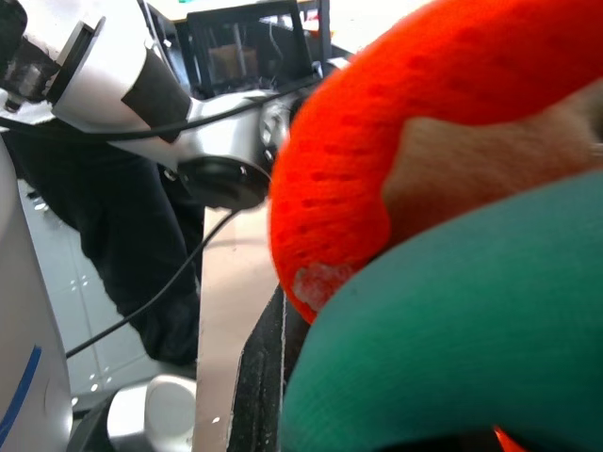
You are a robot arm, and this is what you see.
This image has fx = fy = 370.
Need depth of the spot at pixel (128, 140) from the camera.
About 0.229 m

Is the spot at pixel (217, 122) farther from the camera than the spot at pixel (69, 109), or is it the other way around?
The spot at pixel (217, 122)

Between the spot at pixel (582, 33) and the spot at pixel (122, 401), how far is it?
About 0.425 m

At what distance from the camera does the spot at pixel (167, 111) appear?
About 0.235 m

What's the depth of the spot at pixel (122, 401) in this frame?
About 0.361 m

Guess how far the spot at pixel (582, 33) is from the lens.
About 0.060 m

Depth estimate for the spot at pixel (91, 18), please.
About 0.198 m

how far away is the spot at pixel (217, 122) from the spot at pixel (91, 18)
About 0.087 m

